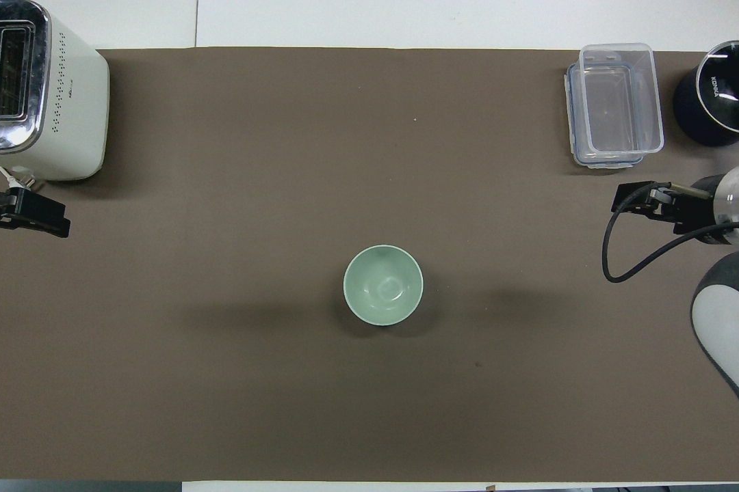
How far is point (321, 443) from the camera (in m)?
0.817
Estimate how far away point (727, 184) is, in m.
0.442
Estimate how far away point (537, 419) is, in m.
0.819
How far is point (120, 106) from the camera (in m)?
0.887
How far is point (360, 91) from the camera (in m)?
0.892
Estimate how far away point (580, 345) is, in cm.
83.9
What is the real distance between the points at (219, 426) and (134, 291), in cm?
28.5
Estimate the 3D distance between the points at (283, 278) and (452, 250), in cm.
31.1
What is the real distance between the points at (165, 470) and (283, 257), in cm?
41.7
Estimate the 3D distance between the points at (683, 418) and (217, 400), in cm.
82.0
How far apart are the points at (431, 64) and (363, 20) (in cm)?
16.0
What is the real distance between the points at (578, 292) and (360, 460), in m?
0.487
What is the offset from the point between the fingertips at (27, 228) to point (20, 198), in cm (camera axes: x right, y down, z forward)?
6.7, -2.5, -9.4
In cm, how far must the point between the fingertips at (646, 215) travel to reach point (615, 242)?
23.5
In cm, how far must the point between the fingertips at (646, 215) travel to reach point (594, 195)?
25.3
